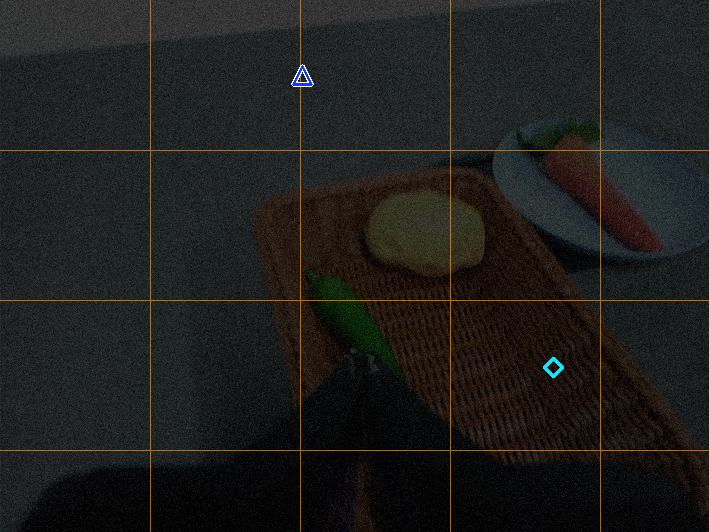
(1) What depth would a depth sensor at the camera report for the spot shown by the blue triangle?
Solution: 62.8 cm
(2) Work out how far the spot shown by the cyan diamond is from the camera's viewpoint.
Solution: 33.4 cm
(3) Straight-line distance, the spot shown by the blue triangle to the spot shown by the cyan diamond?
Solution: 46.8 cm
